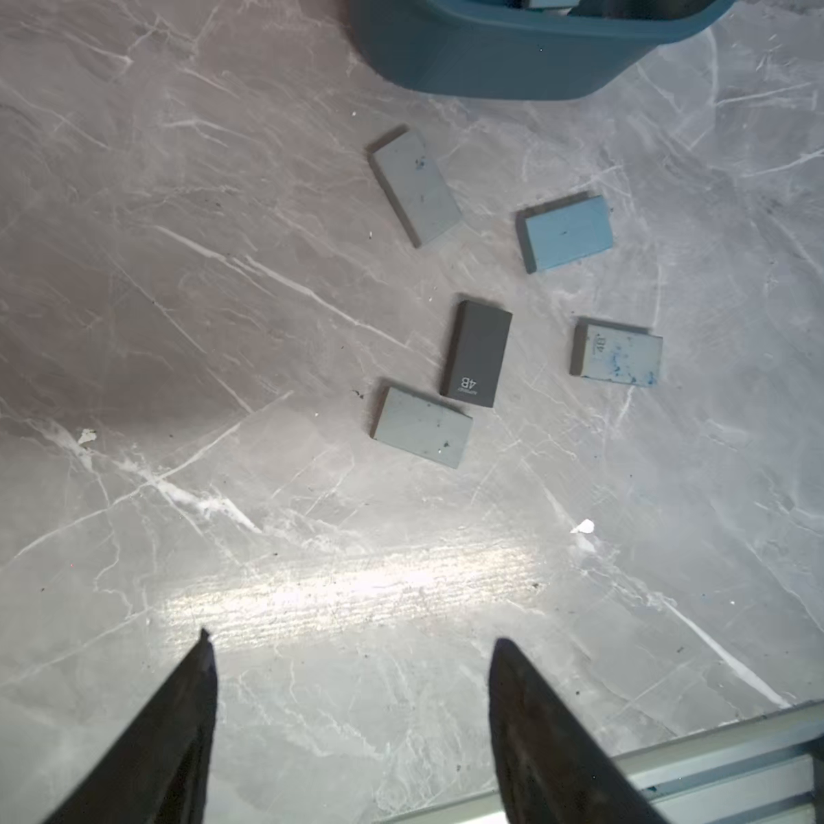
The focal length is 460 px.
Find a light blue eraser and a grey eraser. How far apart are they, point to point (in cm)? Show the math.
Light blue eraser: pixel (566, 233), depth ≈ 22.7 cm
Grey eraser: pixel (410, 178), depth ≈ 21.2 cm
Gap across the image ≈ 8.1 cm
Depth gap = 22.7 − 21.2 = 1.5 cm
Total distance = √(gap across the image² + depth gap²) = √(8.1² + 1.5²) = 8.2 cm
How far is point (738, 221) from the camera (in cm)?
25.5
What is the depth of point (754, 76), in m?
0.254
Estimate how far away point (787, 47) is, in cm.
25.7
